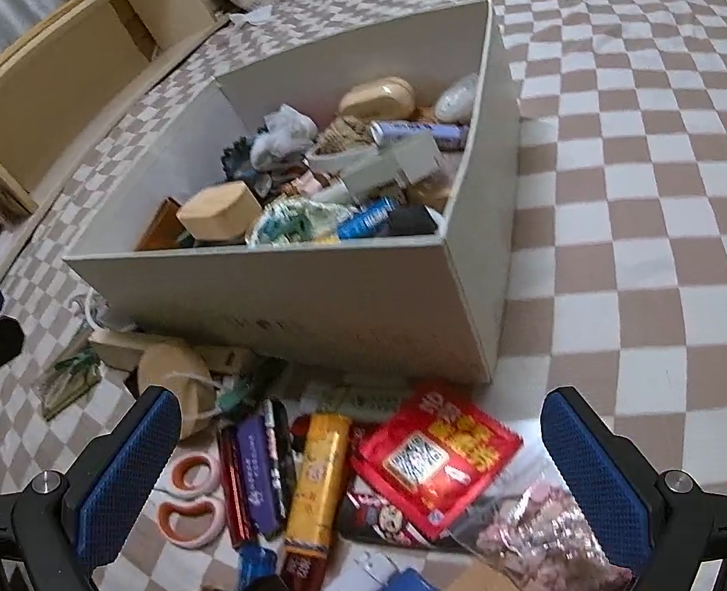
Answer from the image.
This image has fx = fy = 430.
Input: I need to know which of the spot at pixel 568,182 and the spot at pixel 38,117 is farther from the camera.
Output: The spot at pixel 38,117.
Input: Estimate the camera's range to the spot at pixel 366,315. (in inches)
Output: 7.5 inches.
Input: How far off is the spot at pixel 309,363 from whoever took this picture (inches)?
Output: 10.5 inches.
